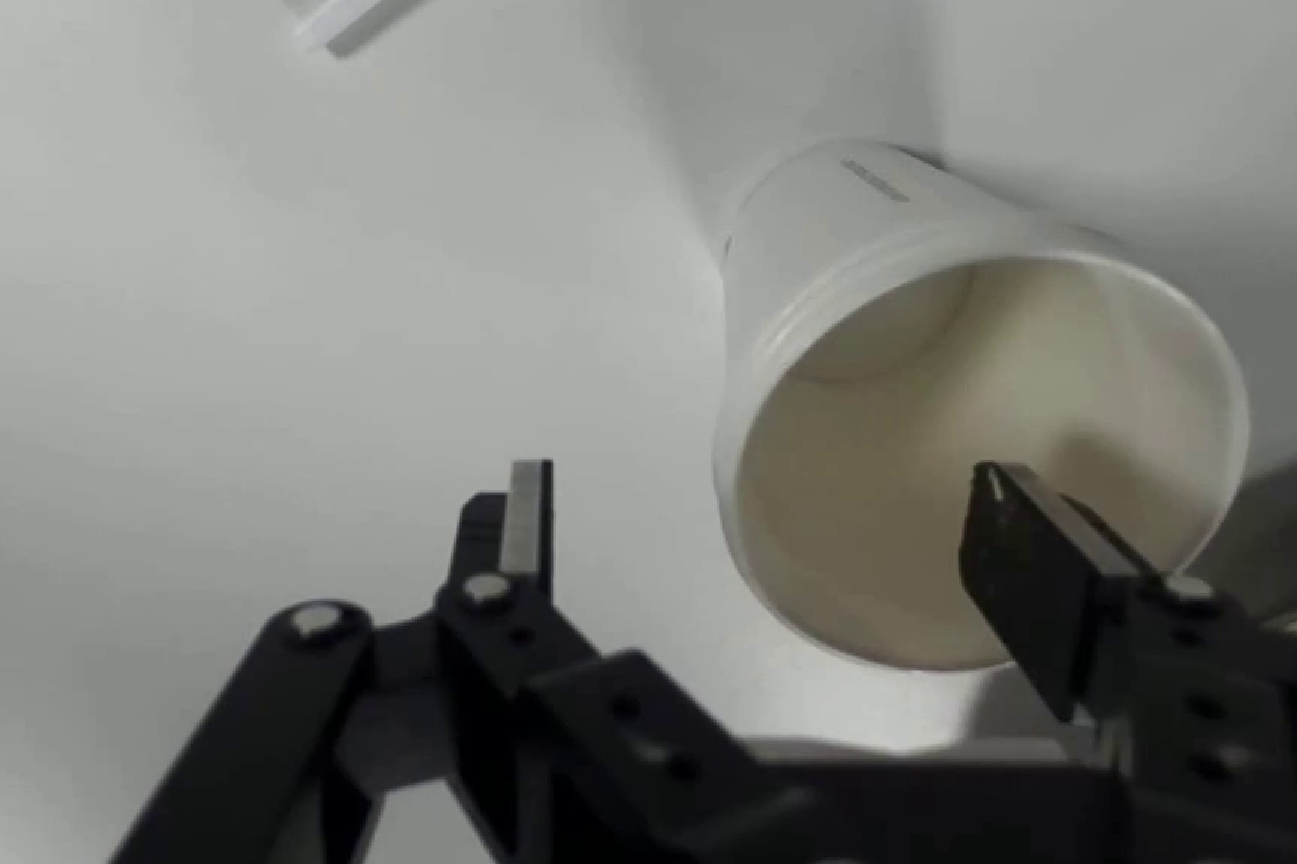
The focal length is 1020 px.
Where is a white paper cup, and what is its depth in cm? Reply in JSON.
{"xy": [957, 334], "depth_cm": 23.7}
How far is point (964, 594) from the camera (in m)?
0.185
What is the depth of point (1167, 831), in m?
0.076
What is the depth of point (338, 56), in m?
0.224
